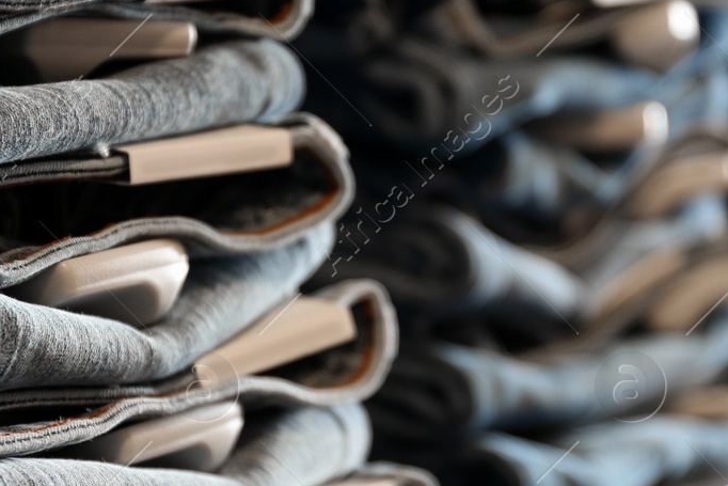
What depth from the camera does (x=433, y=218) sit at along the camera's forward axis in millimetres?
671

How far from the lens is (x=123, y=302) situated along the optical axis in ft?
1.59

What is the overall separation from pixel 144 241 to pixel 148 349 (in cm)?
4

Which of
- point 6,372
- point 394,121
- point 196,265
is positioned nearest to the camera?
point 6,372

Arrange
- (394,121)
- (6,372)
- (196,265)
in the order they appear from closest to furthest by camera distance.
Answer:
(6,372)
(196,265)
(394,121)

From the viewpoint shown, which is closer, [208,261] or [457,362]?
[208,261]

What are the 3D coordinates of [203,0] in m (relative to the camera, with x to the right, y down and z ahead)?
(-0.06, -0.08, 0.52)

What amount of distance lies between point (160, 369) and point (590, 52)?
0.34 metres

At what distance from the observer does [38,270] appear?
0.45m

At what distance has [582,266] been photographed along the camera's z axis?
2.46ft

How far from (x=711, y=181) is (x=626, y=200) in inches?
2.3

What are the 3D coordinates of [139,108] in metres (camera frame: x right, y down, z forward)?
(-0.07, -0.04, 0.47)

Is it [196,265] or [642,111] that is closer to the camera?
[196,265]

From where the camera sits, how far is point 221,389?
1.69ft

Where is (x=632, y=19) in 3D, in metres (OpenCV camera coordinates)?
(0.14, -0.11, 0.74)

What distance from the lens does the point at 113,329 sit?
467 millimetres

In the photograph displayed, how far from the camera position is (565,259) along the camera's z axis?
74cm

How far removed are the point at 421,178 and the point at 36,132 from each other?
0.28m

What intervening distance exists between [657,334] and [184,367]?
358 mm

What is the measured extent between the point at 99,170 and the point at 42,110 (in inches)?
1.5

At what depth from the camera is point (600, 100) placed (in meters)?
0.73

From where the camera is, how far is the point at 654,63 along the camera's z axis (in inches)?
29.6

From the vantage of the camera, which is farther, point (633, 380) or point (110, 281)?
point (633, 380)
